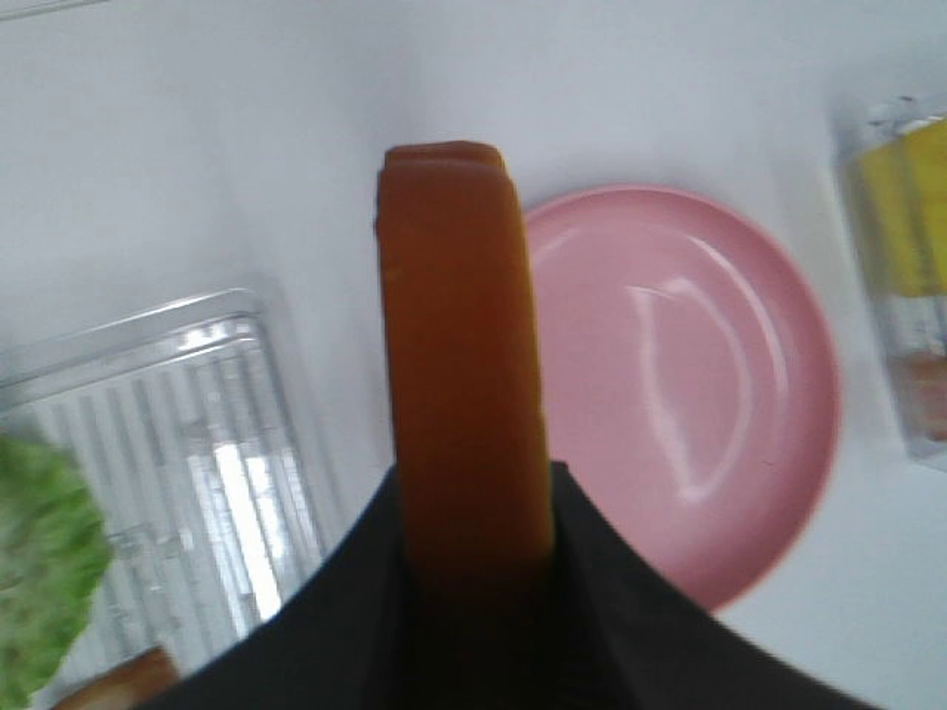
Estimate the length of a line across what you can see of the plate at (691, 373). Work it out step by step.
Real size ≈ 19.7 cm
Opposite edges: (670, 190), (714, 608)
Apparent size = √((714 − 670)² + (608 − 190)²) = 420 px
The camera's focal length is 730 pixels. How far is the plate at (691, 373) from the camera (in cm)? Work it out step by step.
Depth = focal length × real size / apparent size = 730 × 19.7 / 420 = 34.2 cm
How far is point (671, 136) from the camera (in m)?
0.38
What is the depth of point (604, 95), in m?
0.37
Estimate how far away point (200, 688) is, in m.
0.06
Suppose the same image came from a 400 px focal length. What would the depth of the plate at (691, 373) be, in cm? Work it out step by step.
Depth = focal length × real size / apparent size = 400 × 19.7 / 420 = 18.8 cm
